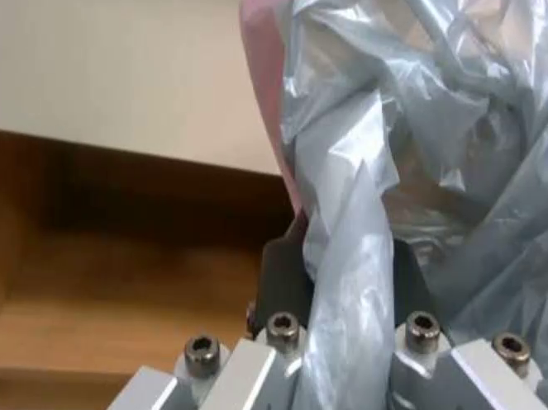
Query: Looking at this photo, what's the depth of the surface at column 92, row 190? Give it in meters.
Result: 0.653 meters
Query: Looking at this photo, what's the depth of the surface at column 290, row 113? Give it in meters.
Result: 0.122 meters
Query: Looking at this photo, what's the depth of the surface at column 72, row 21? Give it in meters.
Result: 0.293 meters
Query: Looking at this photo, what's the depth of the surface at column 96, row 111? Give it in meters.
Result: 0.322 meters
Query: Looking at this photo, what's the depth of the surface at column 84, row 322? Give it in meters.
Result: 0.478 meters
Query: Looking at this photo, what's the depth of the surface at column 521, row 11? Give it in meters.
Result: 0.119 meters
